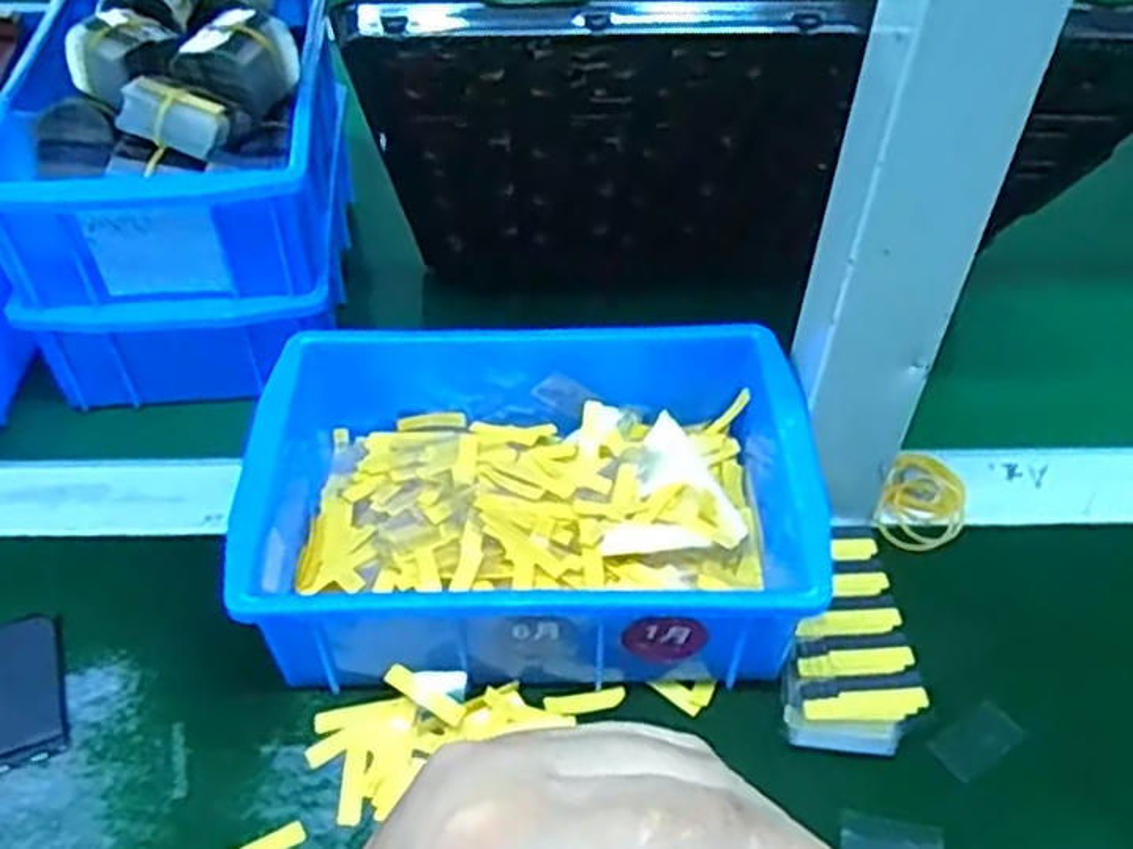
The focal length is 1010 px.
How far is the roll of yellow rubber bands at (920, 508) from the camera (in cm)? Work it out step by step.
Opposite edges: (920, 451), (920, 553)
Physical size ~ 4.3 cm
Apparent size = 553 - 451 = 102 px
Depth = focal length * physical size / apparent size = 1010 * 4.3 / 102 = 42.6 cm
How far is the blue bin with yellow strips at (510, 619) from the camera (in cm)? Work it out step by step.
Opposite edges: (230, 508), (829, 504)
Physical size ~ 23.0 cm
Apparent size = sqrt((829 - 230)**2 + (508 - 504)**2) = 599 px
Depth = focal length * physical size / apparent size = 1010 * 23.0 / 599 = 38.8 cm
